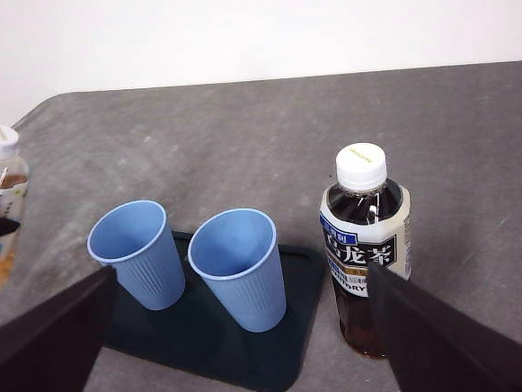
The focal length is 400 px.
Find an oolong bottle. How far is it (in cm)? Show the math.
Position in the image: (364, 247)
Opposite edges: (326, 249), (409, 250)
Size in the image = sqrt((409 - 326)^2 + (250 - 249)^2) = 83 px
True size ≈ 5.6 cm
Distance from the camera = focal length * true size / size in the image = 400 * 5.6 / 83 = 27.0 cm
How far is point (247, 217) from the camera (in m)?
0.392
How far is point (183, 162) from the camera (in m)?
0.665
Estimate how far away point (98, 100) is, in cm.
93.3
